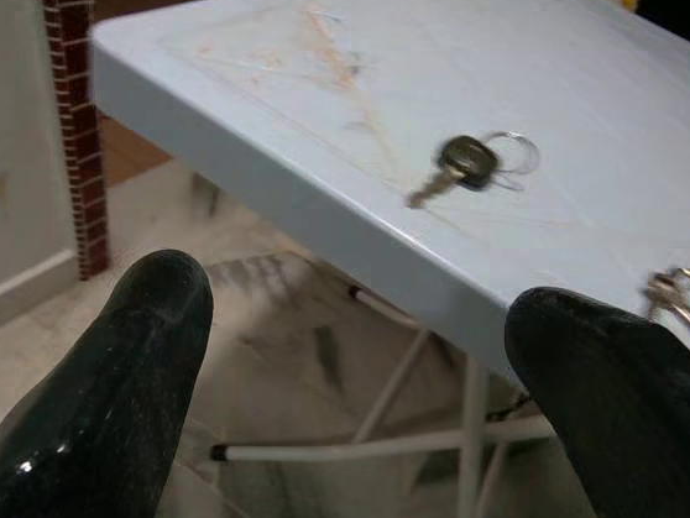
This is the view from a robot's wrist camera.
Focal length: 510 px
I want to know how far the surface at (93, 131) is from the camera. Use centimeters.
78.1 centimeters
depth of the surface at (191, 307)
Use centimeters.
8.6 centimeters
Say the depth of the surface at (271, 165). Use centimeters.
25.1 centimeters
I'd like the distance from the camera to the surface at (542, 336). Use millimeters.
93 millimeters
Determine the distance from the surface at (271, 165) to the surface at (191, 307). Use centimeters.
17.4 centimeters
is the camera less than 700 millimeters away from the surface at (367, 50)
Yep
